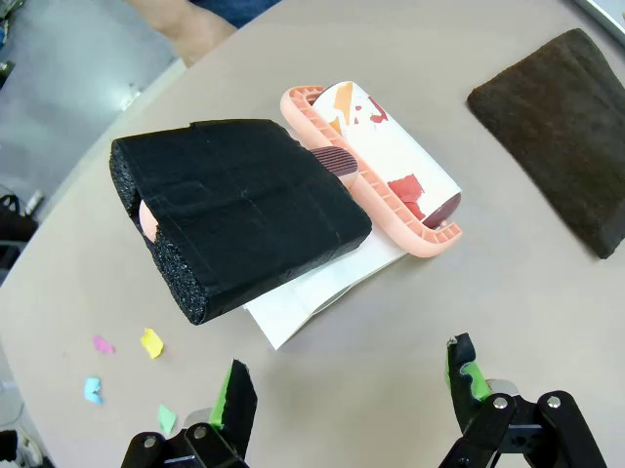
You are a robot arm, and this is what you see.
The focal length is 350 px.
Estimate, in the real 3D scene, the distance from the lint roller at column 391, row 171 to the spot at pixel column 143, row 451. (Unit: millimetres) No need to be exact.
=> Approx. 172 mm
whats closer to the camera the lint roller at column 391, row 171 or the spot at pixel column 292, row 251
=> The spot at pixel column 292, row 251
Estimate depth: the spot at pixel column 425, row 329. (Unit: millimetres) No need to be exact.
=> Approx. 225 mm
